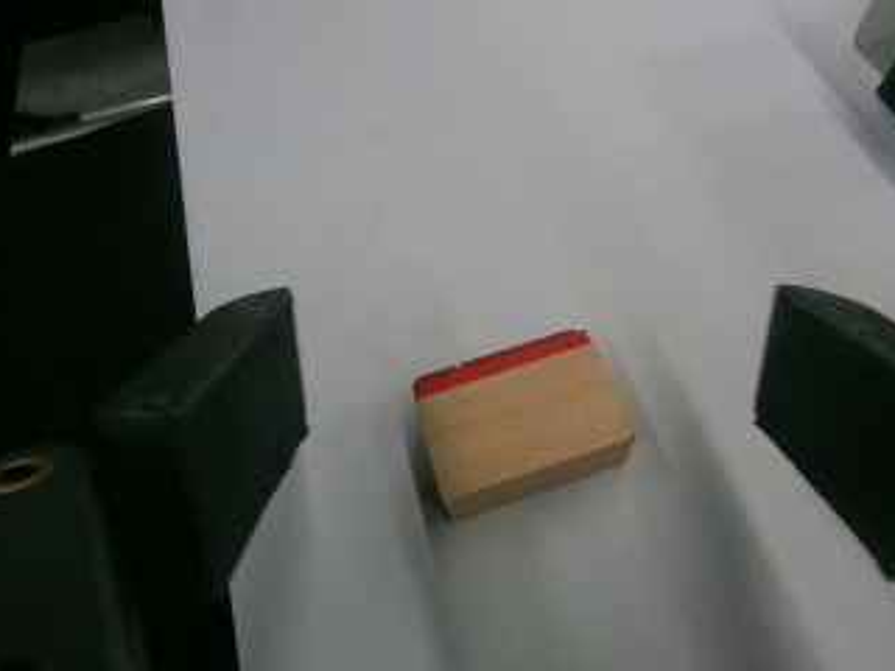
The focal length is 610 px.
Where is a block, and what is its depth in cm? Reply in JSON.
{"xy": [527, 426], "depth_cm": 10.8}
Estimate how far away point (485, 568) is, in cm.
11.2
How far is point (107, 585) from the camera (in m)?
0.051
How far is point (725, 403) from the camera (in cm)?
12.3
